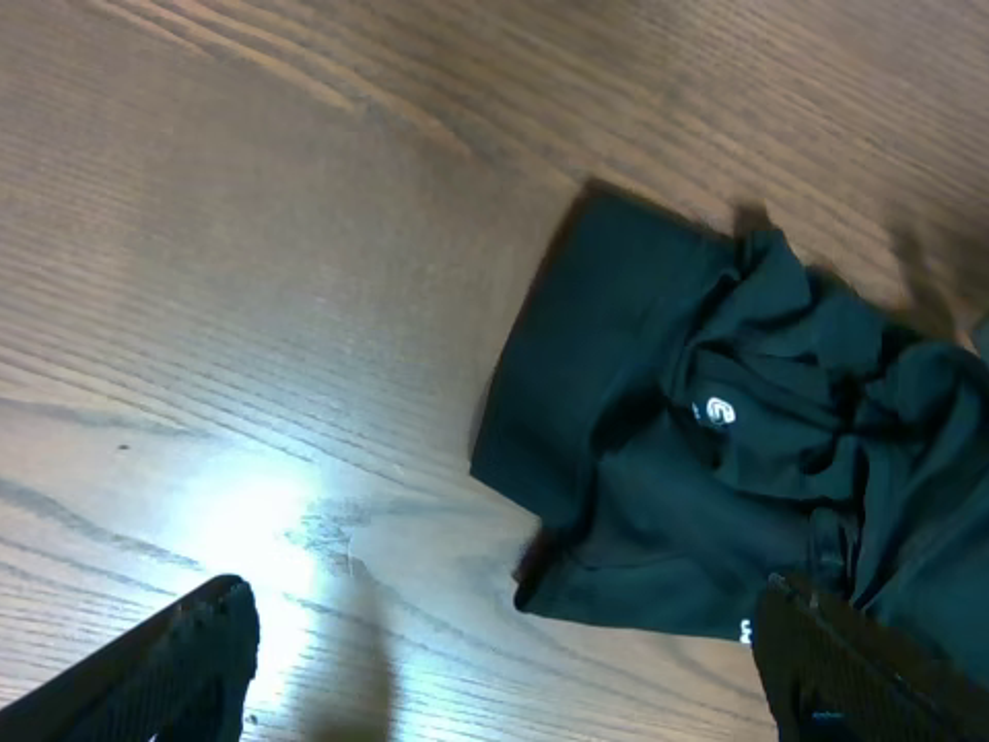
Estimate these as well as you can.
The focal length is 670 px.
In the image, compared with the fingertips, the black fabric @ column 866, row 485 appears higher.
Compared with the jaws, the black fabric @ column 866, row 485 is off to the right.
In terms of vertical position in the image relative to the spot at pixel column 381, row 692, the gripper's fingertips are further up.
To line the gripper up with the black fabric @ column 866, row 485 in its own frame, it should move 20.7 cm right and 15.6 cm down.
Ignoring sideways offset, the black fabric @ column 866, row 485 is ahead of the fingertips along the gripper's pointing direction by 24.6 cm.
